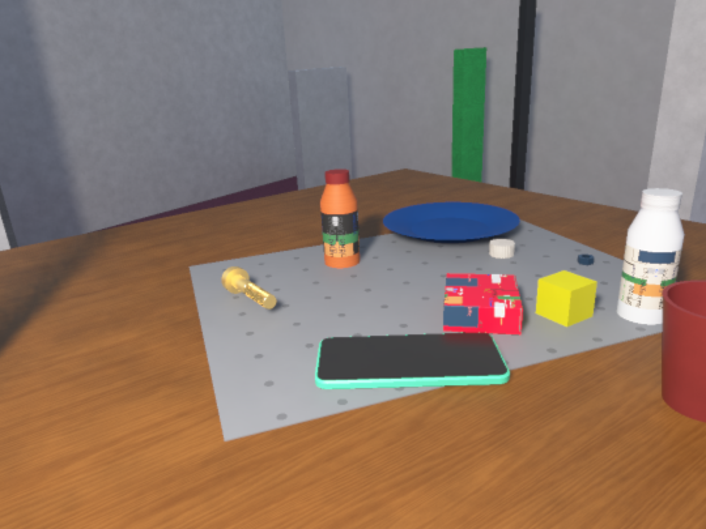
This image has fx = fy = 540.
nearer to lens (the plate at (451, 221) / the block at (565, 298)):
The block
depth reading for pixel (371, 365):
0.444 metres
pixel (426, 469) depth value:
0.342 metres
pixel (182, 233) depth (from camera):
0.865 metres
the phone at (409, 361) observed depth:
0.447 metres
